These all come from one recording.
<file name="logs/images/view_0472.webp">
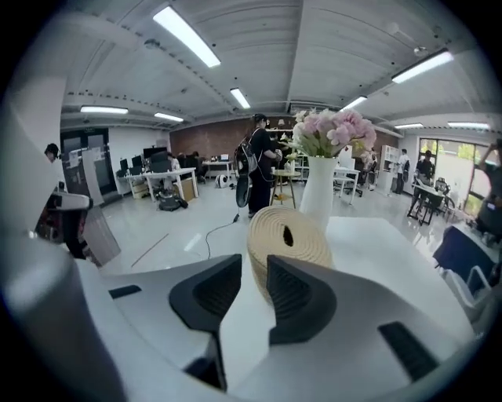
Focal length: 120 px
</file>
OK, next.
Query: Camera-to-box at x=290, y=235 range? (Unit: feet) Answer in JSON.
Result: {"result_ft": 0.8}
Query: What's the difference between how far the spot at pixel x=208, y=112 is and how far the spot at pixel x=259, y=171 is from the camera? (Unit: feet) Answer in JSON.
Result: {"result_ft": 7.6}
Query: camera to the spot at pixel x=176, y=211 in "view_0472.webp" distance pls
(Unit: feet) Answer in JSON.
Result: {"result_ft": 7.1}
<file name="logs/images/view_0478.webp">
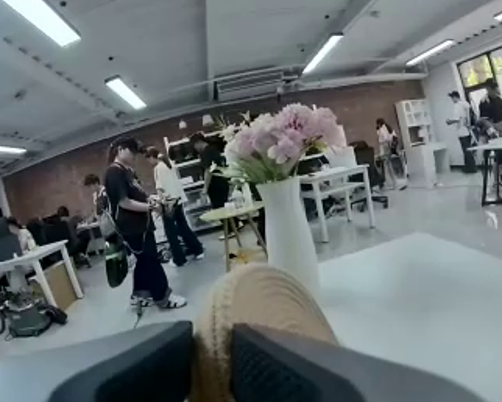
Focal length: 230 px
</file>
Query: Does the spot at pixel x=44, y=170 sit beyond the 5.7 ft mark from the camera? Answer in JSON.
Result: {"result": true}
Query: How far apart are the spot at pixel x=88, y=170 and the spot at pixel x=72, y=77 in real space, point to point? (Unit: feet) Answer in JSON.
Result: {"result_ft": 7.7}
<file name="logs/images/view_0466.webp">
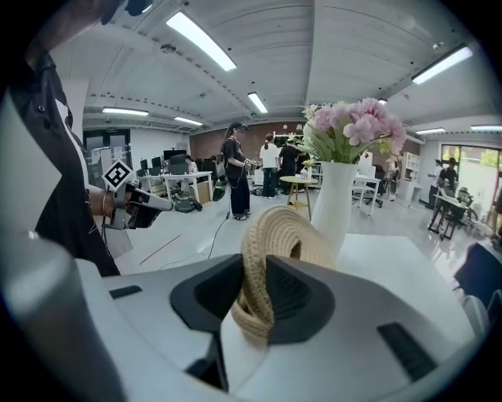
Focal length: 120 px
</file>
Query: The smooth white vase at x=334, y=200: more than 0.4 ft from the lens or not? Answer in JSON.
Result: {"result": true}
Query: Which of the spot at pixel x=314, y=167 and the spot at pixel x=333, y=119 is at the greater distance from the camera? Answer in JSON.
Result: {"result": "spot at pixel x=314, y=167"}
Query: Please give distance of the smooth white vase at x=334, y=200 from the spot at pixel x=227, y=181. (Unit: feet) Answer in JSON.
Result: {"result_ft": 5.5}
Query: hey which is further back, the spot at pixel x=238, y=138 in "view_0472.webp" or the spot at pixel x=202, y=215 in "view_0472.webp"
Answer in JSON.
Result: {"result": "spot at pixel x=238, y=138 in \"view_0472.webp\""}
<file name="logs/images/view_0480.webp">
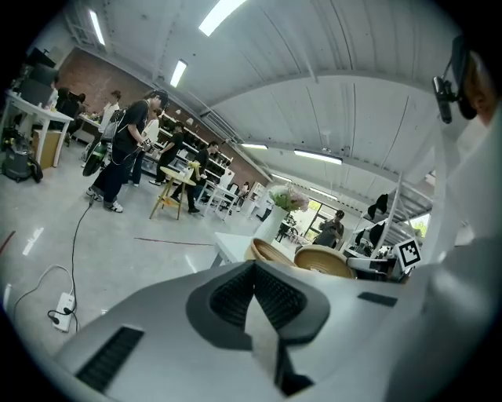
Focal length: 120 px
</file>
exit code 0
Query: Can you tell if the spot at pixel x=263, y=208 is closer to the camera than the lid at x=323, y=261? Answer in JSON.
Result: {"result": false}
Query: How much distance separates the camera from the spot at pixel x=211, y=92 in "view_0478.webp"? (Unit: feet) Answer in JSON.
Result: {"result_ft": 14.3}
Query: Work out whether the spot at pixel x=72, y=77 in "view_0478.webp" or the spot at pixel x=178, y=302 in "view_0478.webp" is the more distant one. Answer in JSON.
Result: {"result": "spot at pixel x=72, y=77 in \"view_0478.webp\""}
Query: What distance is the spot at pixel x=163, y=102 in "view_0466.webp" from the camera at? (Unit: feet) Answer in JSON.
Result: {"result_ft": 7.7}
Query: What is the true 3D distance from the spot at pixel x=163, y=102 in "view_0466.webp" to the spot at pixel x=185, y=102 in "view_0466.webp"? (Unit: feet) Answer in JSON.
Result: {"result_ft": 2.3}
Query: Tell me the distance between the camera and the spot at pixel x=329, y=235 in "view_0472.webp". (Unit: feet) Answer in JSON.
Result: {"result_ft": 1.1}
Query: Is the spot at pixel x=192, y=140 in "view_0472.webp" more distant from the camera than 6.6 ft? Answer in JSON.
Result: {"result": true}
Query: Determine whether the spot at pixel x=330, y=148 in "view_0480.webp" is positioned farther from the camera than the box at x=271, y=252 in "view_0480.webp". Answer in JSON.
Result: {"result": true}
